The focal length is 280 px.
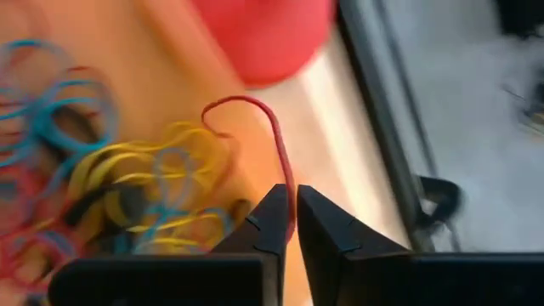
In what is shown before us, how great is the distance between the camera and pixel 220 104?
0.696 ft

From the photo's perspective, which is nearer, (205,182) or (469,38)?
(205,182)

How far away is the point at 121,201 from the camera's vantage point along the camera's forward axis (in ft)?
0.553

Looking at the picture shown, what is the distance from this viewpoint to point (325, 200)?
3.52 inches

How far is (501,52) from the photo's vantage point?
200.2 cm

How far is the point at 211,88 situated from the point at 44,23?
10.5 cm

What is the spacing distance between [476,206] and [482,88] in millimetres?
823

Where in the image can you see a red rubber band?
[281,148]

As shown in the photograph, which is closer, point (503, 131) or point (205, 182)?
point (205, 182)

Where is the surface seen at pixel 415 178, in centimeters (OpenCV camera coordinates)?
(15.5, 2.8, 29.6)

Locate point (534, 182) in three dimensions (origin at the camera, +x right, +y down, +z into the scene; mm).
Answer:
(2154, 252, 2241)

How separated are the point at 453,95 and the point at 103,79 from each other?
2098mm

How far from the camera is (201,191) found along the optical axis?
0.680 ft

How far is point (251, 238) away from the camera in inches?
2.54

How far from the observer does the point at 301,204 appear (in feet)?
0.307

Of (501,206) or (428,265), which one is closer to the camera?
(428,265)

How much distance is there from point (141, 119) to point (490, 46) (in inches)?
98.95

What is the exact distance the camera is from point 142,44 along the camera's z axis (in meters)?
0.190
